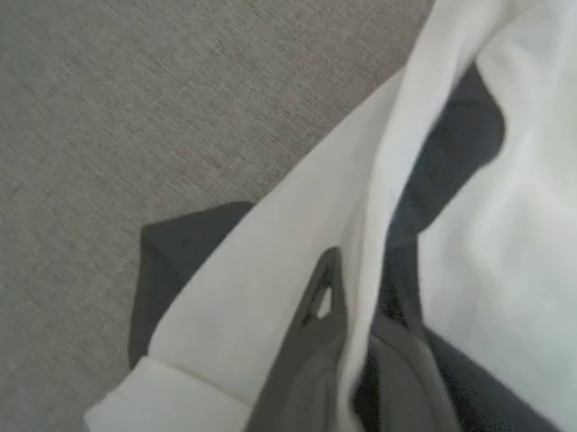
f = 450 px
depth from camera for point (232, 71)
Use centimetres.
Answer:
Estimated at 16.2 cm.
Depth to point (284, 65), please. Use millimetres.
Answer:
Approximately 162 mm.
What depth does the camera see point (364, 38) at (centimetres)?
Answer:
Approximately 16.3 cm.
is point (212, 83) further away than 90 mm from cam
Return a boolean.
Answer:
True
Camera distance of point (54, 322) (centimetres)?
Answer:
The depth is 15.1 cm.
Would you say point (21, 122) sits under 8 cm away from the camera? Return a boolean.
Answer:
False
